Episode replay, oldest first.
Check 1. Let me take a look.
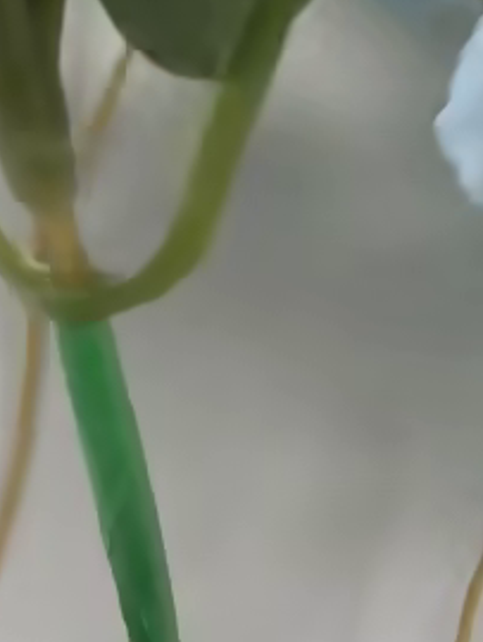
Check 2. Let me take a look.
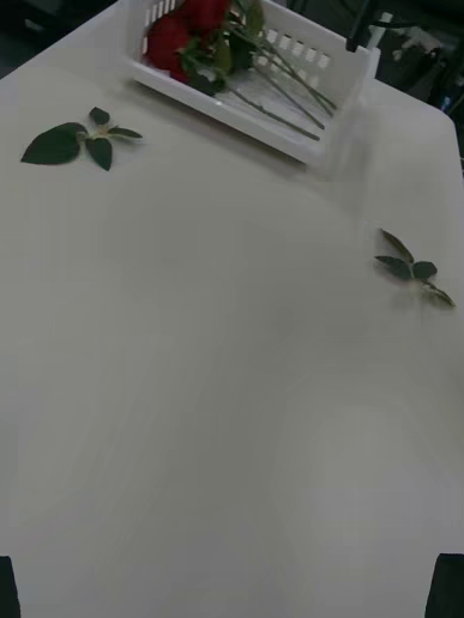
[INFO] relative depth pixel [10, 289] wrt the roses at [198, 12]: -30.4 cm
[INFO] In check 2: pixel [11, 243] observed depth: 46.8 cm
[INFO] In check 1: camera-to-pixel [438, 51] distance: 23.6 cm
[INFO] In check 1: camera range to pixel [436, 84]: 23.6 cm
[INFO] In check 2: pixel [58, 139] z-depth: 57.8 cm
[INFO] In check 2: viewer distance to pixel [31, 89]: 63.9 cm
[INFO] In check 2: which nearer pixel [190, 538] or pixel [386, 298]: pixel [190, 538]
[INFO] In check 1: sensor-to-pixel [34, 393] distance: 21.5 cm
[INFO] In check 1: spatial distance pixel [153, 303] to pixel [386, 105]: 7.6 cm
